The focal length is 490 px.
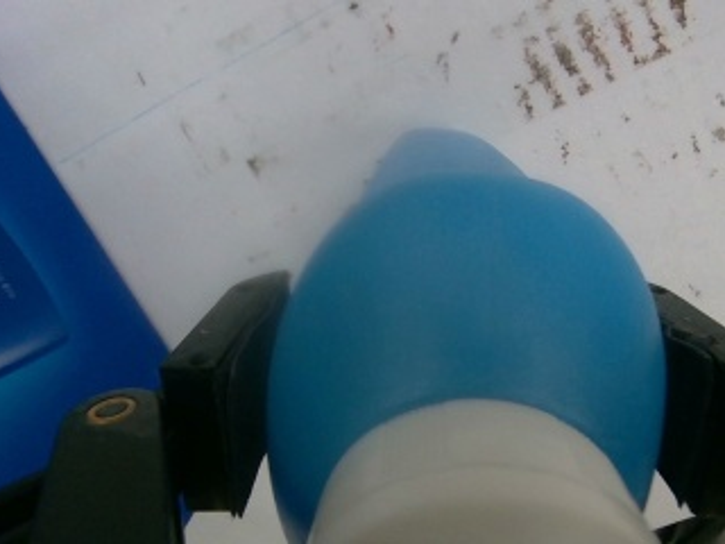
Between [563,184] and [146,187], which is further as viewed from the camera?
[146,187]

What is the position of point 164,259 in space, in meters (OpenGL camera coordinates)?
(-0.092, 0.006, -0.234)

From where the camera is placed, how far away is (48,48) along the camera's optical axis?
21.3 cm

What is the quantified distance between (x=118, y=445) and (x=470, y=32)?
0.189 metres

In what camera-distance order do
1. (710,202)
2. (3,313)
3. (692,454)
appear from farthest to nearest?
(710,202) → (3,313) → (692,454)

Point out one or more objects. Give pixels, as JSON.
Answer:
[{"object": "blue bottle", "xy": [470, 329]}]

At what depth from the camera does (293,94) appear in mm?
207

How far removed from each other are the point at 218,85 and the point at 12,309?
115 millimetres

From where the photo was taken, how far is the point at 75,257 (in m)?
0.216

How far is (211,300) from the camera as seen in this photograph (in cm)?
23.8

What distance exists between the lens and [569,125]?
7.79 inches

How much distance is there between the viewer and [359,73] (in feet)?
0.661

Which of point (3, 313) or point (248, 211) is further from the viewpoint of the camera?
point (248, 211)

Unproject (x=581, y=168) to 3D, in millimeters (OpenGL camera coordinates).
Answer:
(93, 44, -202)

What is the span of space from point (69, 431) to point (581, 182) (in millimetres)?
199

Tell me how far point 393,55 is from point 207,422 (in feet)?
0.556

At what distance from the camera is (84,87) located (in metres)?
0.216

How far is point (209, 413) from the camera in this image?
74 millimetres
